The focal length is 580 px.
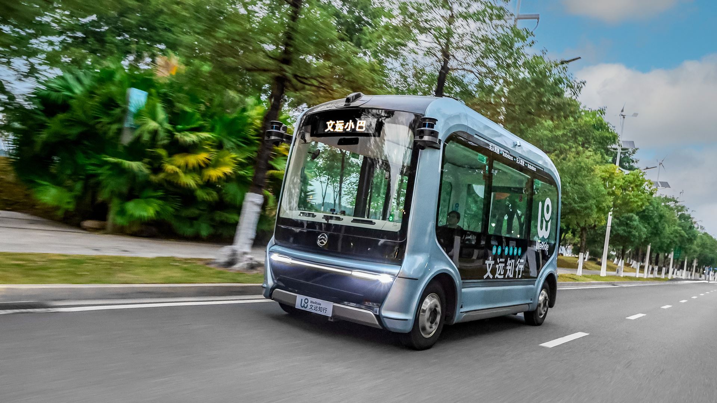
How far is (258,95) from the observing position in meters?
12.0

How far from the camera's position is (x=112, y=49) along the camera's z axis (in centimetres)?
2545

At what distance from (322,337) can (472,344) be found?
196cm

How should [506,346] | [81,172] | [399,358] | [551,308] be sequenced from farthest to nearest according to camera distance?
1. [81,172]
2. [551,308]
3. [506,346]
4. [399,358]

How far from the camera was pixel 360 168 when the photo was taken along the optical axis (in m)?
6.27

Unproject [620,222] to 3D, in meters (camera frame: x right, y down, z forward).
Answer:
(21.47, 1.73, 47.62)

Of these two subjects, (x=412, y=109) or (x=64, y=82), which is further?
(x=64, y=82)

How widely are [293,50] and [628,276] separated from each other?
4490 cm

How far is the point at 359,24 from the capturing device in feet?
62.7

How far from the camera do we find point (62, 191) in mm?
13633

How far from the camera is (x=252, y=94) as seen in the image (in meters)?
11.9

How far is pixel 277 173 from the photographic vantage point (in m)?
15.6

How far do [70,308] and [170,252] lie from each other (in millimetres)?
5856

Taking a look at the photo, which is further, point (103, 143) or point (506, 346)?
point (103, 143)

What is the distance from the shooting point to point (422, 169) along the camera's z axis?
6.05 metres

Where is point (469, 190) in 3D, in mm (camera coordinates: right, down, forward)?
(1327, -136, 6906)

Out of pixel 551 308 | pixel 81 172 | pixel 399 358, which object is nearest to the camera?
pixel 399 358

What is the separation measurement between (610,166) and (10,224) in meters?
32.1

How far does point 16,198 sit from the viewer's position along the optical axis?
51.3ft

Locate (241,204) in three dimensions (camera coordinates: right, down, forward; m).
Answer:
(-3.04, 0.07, 15.07)

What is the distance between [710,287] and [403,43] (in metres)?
41.3

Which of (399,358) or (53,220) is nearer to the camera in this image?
(399,358)

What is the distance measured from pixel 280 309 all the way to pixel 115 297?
2.07 m
